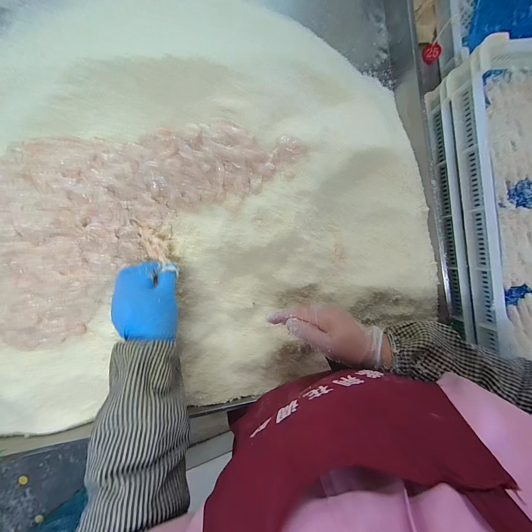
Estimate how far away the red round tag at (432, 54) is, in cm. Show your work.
Edges: (431, 42), (431, 64)
Physical size ≈ 4.7 cm
Size in pixels = 64 - 42 = 22 px
Focal length ≈ 240 px
Distance from the camera = focal length × physical size / size in pixels = 240 × 4.7 / 22 = 51.3 cm
